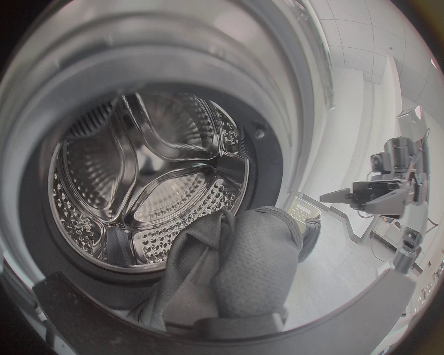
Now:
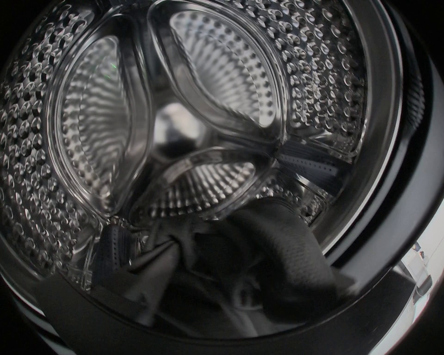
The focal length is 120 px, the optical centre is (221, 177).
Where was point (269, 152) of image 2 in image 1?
[212, 164]
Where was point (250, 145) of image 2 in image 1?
[196, 163]
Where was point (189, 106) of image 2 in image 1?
[152, 150]
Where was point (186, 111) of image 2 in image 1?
[151, 153]
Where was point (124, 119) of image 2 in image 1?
[117, 161]
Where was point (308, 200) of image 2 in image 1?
[237, 193]
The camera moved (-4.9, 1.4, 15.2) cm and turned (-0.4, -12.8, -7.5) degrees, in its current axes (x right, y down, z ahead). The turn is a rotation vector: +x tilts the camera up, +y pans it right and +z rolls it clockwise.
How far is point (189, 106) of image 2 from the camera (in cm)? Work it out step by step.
Match in image 1: (152, 150)
Lens distortion: too large to triangulate
Depth by eye ≈ 15.1 cm
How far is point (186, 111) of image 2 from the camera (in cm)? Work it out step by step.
Match in image 1: (151, 153)
Lens distortion: too large to triangulate
Depth by eye ≈ 15.3 cm
